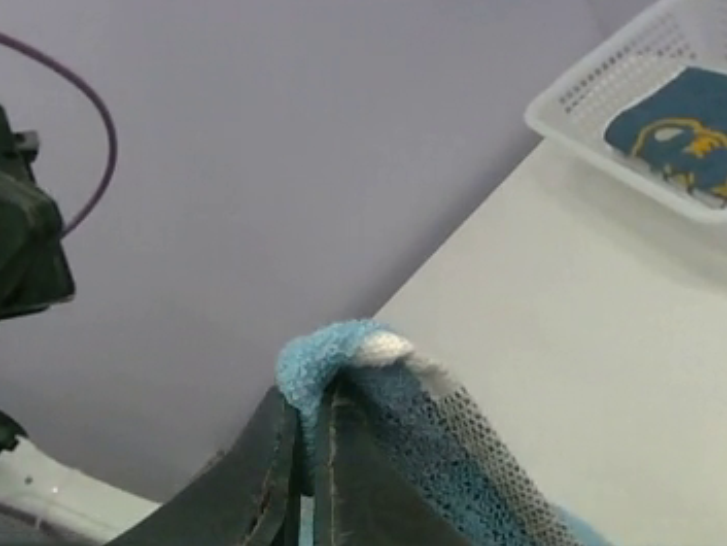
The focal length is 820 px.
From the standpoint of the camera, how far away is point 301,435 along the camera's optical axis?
116 millimetres

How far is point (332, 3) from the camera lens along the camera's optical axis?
2.940 feet

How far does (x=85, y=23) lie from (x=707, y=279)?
63.0 cm

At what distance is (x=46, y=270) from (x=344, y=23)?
2.095ft

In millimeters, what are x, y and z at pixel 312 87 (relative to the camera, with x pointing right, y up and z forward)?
(-58, 207, 913)

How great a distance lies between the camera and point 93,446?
90.7cm

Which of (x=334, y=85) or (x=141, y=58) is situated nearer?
(x=141, y=58)

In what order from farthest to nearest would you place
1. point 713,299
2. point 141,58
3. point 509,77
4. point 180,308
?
point 509,77
point 180,308
point 141,58
point 713,299

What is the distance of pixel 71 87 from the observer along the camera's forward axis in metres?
0.78

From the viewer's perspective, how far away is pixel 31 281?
0.35m

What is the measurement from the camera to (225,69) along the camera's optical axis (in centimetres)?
85.7

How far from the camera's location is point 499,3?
3.299 feet

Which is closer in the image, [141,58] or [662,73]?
[141,58]

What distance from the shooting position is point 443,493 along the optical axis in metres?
0.16

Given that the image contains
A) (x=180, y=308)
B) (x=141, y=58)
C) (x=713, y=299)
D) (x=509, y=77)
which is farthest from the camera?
(x=509, y=77)

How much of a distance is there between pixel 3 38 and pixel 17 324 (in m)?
0.28

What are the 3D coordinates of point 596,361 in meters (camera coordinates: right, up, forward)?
(0.214, -0.082, 0.755)

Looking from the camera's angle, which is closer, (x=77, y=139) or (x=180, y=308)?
(x=77, y=139)

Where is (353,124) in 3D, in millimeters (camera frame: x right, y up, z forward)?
(-13, 172, 953)

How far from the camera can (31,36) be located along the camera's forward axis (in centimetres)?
75.4

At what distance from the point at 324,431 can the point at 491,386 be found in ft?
2.33

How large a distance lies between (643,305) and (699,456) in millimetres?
177

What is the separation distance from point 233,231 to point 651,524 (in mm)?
530
